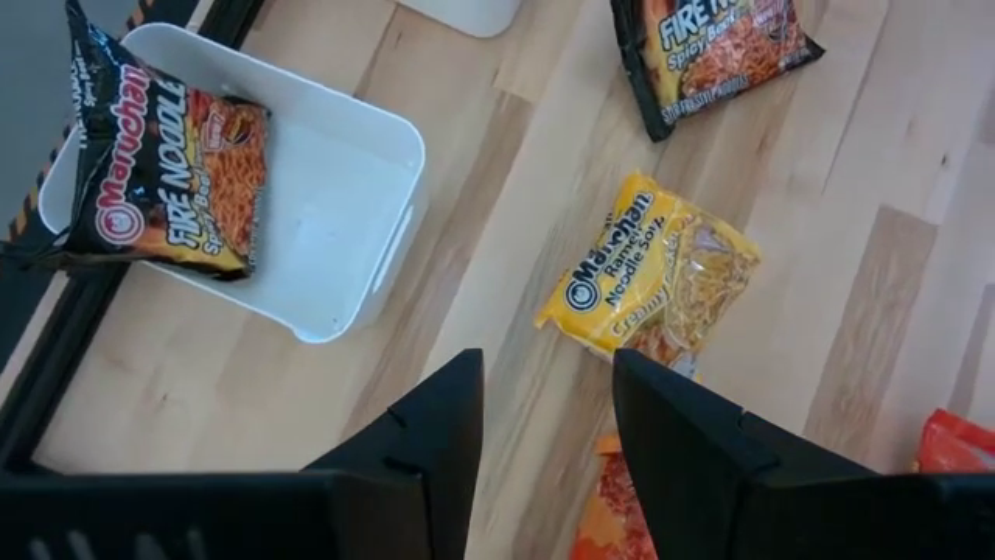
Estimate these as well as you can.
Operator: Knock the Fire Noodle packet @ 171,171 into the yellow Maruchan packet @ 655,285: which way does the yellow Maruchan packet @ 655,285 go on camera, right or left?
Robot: Right.
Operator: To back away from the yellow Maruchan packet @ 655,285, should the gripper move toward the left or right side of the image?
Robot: Left.
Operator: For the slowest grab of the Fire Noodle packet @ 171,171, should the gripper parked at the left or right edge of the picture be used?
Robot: Right.
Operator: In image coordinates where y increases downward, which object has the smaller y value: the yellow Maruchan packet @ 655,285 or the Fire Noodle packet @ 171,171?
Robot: The Fire Noodle packet.
